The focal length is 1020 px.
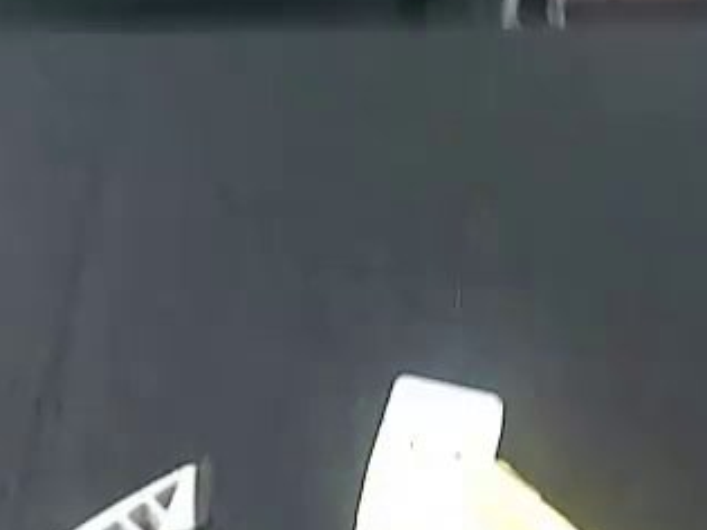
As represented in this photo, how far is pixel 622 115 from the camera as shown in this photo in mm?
378

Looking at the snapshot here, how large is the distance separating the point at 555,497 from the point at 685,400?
0.051 m

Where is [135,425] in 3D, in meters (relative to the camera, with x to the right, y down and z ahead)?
(-0.060, 0.044, 0.277)

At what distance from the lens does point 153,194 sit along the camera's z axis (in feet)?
1.115

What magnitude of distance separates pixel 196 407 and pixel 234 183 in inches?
3.66

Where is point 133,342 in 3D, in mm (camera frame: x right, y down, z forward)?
(-65, 23, 297)

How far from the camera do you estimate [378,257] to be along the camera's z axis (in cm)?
32.5

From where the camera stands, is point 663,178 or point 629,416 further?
point 663,178

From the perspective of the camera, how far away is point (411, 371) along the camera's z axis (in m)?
0.295

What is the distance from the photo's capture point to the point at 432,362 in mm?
297

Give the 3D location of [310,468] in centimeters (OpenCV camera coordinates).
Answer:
(-1.1, 5.4, 27.1)

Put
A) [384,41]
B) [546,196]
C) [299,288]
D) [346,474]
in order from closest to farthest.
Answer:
[346,474] < [299,288] < [546,196] < [384,41]

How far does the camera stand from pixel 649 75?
1.290ft

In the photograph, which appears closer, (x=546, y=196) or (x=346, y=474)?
(x=346, y=474)

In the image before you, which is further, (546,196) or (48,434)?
(546,196)

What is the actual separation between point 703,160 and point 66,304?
0.218 metres

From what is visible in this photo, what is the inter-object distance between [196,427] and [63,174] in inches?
4.58

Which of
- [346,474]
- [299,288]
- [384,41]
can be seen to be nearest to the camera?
[346,474]

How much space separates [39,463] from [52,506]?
0.046 ft

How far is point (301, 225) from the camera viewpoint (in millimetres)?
333

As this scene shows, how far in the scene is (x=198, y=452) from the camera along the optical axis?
0.273 metres

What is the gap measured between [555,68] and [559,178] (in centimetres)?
6.2

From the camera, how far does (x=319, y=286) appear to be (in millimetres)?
315
